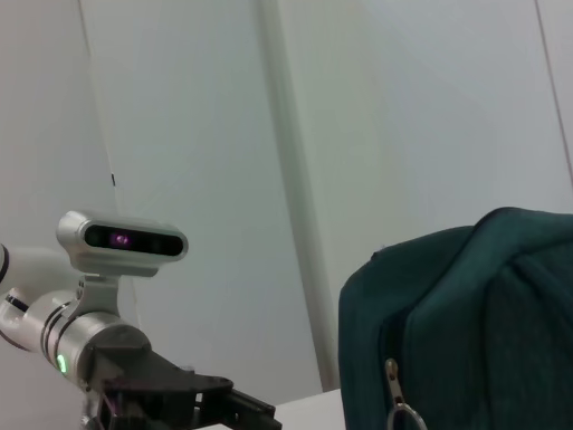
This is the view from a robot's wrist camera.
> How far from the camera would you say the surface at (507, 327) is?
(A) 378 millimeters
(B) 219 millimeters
A
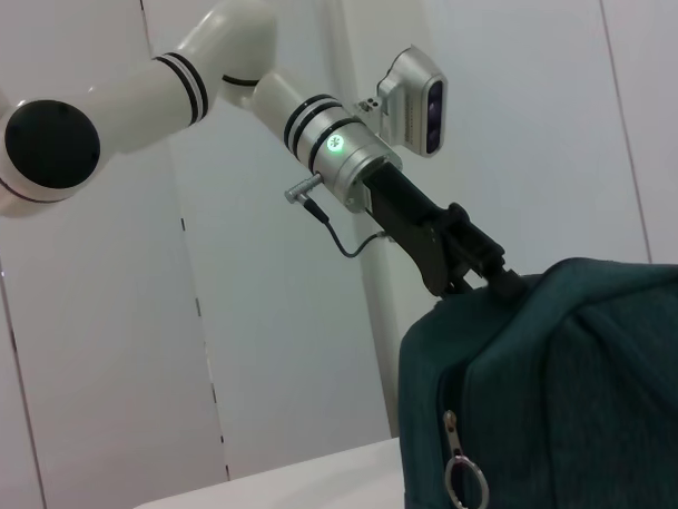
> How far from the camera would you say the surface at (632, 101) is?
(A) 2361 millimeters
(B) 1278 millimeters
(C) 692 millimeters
C
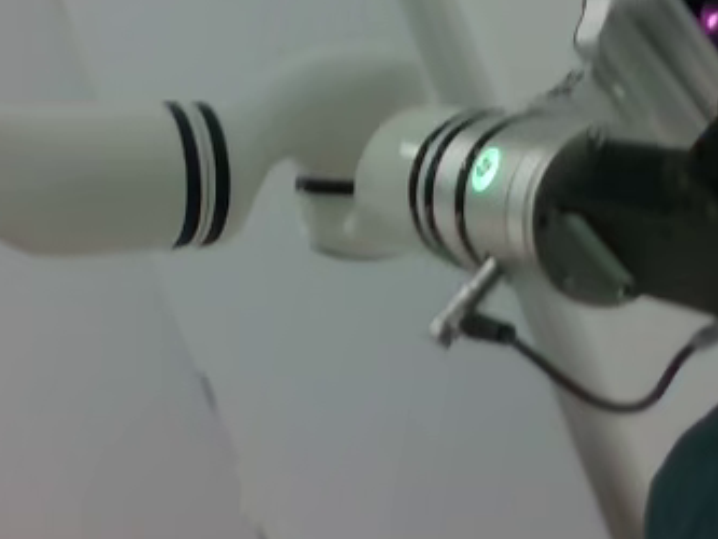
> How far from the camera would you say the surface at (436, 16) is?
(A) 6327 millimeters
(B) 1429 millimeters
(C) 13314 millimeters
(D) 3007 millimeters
B
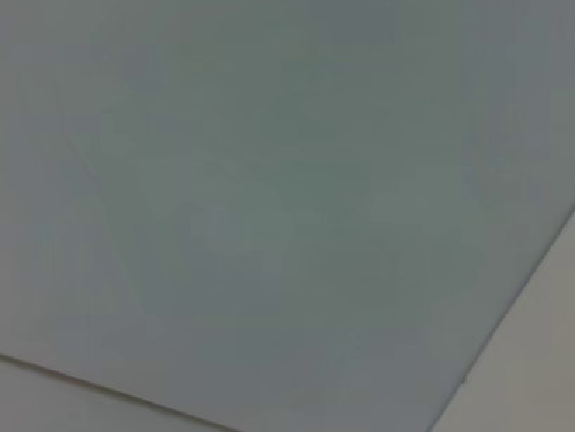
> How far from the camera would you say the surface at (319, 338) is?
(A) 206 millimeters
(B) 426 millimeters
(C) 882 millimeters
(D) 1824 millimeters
B
